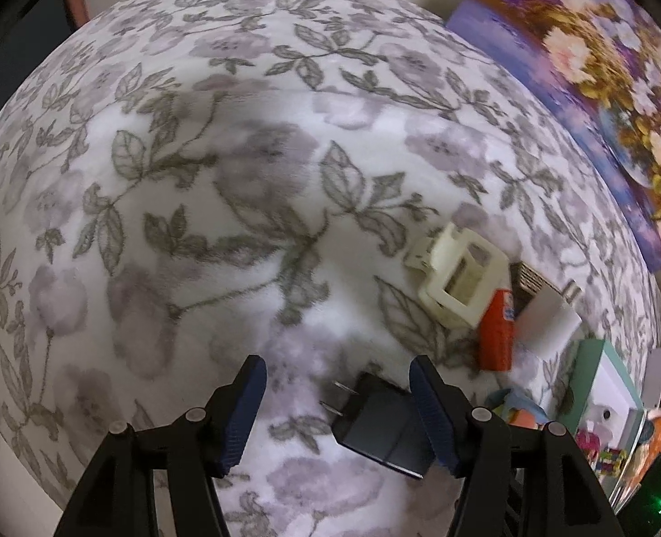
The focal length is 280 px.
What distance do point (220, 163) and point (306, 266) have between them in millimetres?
82

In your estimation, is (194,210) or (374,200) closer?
(194,210)

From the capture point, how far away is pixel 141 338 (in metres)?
0.122

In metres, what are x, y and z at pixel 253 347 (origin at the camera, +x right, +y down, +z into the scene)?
(-0.039, 0.040, 0.134)

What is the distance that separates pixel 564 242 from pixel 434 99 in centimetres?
17.8

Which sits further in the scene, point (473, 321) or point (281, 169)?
point (281, 169)

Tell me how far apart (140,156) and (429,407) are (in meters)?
0.210

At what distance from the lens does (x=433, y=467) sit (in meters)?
0.137

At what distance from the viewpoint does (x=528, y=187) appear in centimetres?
19.7

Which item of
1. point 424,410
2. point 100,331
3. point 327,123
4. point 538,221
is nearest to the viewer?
point 424,410

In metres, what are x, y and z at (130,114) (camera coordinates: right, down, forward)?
(-0.149, -0.119, 0.145)

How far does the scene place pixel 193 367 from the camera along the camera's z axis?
12.6 cm

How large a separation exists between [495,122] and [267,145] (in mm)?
217

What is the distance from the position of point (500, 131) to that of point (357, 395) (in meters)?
0.261

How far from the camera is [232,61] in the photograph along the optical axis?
6.72 inches

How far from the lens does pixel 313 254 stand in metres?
0.150

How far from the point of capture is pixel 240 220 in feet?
0.478

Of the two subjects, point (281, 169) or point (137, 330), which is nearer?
point (137, 330)

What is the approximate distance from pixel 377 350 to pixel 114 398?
0.517ft

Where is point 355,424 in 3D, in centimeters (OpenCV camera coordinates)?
(1.2, 7.3, 11.7)

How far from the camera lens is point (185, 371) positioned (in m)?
0.124

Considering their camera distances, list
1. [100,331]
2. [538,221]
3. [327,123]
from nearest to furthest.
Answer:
[100,331] < [327,123] < [538,221]

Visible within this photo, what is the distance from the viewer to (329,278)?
0.489 ft
